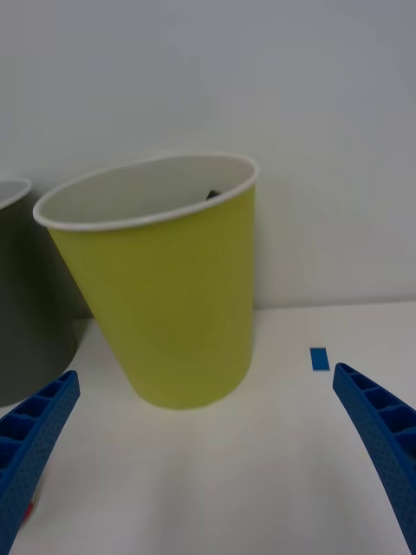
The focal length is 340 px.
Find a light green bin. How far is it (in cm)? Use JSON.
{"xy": [169, 286], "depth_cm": 26.9}
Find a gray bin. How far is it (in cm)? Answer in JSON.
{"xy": [22, 304], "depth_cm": 37.4}
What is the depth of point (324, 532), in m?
0.258
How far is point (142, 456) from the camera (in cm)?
32.9
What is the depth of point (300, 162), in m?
0.388
